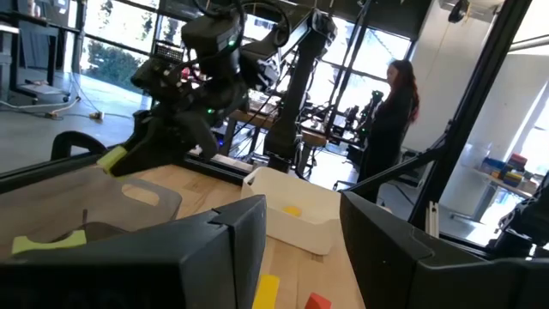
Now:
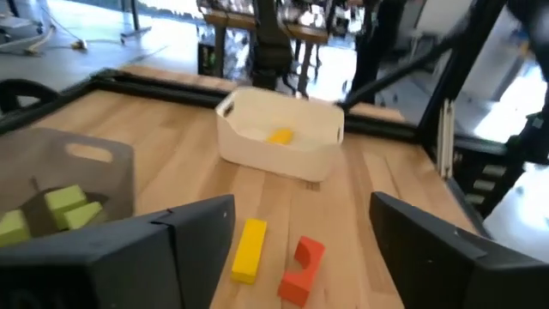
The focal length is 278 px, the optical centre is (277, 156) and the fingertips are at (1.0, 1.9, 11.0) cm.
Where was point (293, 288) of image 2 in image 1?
out of view
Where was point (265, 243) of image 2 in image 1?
[277, 297]
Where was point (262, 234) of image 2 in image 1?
[275, 288]
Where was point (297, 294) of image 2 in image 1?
out of view
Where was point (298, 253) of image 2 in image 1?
[309, 305]
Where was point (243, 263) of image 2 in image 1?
[260, 307]
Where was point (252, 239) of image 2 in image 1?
[267, 291]
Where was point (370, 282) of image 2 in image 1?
out of view
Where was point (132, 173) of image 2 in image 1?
[175, 217]
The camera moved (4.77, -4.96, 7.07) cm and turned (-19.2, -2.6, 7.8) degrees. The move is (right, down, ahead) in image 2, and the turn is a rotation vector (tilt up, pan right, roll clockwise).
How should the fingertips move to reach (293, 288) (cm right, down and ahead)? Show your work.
Same point in image 1: out of view, so can't triangulate
Estimated depth ≈ 26.4 cm
Right of the camera = (x - centre x) · depth / focal length = (293 - 277) · 26.4 / 278 = 1.5 cm
Down from the camera = (y - centre y) · depth / focal length = (288 - 156) · 26.4 / 278 = 12.5 cm
From the fingertips = (right, down, depth) - fingertips = (1.5, 12.5, 26.4) - (1.0, 1.9, 11.0) = (0.5, 10.6, 15.4) cm
Between the fingers? no
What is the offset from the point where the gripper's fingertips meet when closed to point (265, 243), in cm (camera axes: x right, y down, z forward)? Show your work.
Same point in image 1: (277, 297)
Lens distortion: small
With the camera's turn undone = (277, 297) rotated by (19.2, 2.6, -7.8) degrees = (300, 192)
Disparity in y = 192 - 243 = -51 px
Pixels from centre = 192 - 156 = 36 px
Depth = (focal length · move down - pixels from centre · move ahead) / disparity = (278 · (-4.96) - 36 · 7.07) / (-51) = (-1378.88 - 254.52) / (-51) = -1633.4 / (-51) = 32.0 cm
Right of the camera = (x - centre x) · depth / focal length = (265 - 277) · 32.0 / 278 = -1.4 cm
Down from the camera = (y - centre y) · depth / focal length = (243 - 156) · 32.0 / 278 = 10.0 cm
From the fingertips = (right, down, depth) - fingertips = (-1.4, 10.0, 32.0) - (1.0, 1.9, 11.0) = (-2.4, 8.1, 21.0) cm
Between the fingers? no
